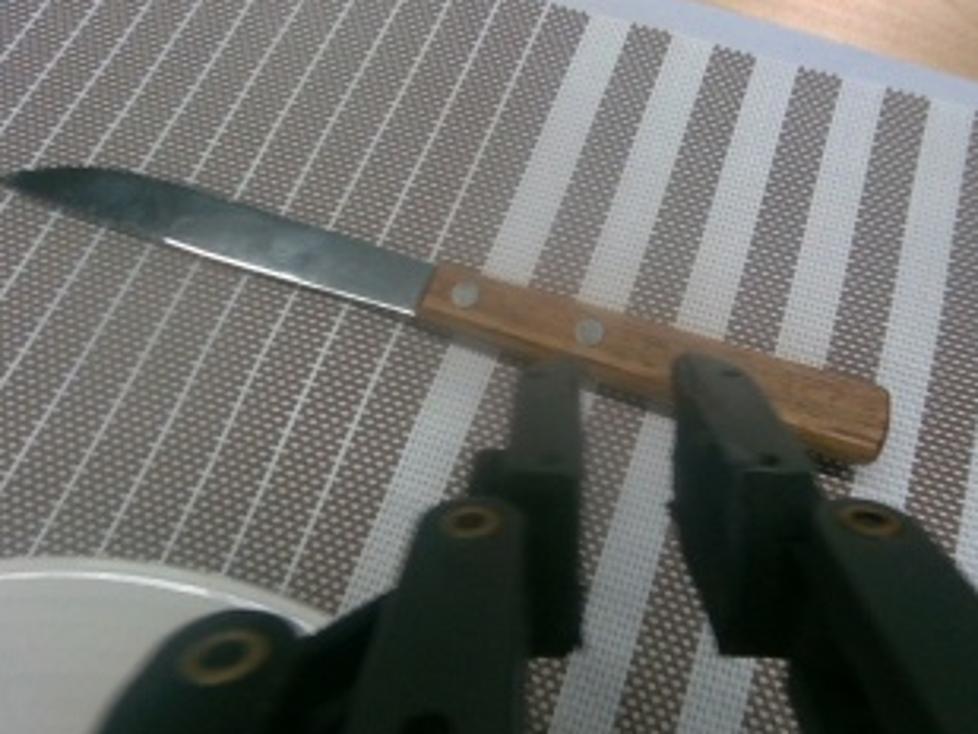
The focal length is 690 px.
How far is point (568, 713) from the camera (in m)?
0.127
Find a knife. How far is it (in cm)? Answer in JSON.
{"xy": [539, 324], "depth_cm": 14.1}
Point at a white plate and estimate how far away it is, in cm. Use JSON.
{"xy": [26, 634], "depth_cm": 10.0}
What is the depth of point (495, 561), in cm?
6.5
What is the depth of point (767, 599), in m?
0.075
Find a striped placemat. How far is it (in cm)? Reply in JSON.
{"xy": [163, 412], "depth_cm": 14.5}
